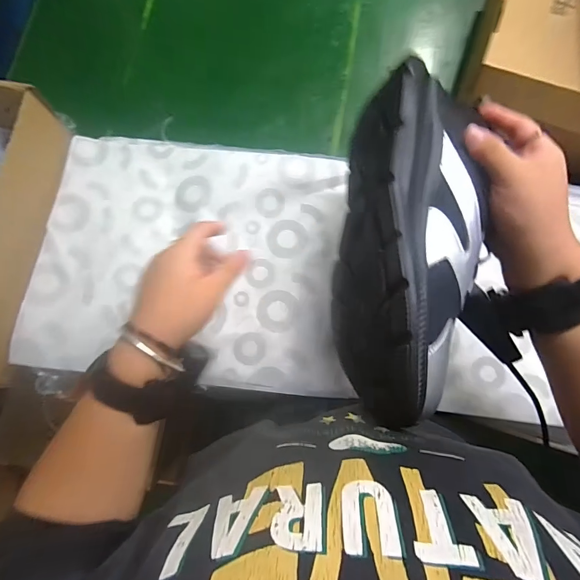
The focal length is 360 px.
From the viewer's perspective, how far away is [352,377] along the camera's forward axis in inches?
11.66

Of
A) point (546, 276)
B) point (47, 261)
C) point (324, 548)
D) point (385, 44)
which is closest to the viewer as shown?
point (324, 548)

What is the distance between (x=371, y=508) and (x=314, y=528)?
0.030 metres

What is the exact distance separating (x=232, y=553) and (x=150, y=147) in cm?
44.0

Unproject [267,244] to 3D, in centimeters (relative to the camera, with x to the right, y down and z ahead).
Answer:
(-2.7, -5.4, 42.8)

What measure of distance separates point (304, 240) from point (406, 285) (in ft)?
0.701

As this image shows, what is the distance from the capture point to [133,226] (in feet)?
1.406

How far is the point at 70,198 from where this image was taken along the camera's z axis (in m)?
0.421

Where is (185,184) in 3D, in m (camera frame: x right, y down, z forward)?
(-0.128, -0.130, 0.441)

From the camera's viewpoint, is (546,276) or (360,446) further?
(546,276)

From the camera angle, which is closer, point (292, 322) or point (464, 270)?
point (464, 270)

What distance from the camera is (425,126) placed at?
0.876ft

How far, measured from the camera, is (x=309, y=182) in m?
0.437

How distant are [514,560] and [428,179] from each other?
228 millimetres

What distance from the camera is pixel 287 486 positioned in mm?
195

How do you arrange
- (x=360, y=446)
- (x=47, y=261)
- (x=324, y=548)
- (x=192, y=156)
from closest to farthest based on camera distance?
(x=324, y=548), (x=360, y=446), (x=47, y=261), (x=192, y=156)

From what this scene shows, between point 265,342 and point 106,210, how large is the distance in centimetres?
24.7

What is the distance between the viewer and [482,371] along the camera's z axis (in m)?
0.392

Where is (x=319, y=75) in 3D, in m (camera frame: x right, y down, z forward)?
(0.043, -0.314, 0.526)

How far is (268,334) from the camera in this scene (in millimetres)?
408

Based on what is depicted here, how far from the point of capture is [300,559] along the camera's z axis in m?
0.158

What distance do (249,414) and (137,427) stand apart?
17.3cm

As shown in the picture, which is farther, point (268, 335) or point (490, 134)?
point (268, 335)
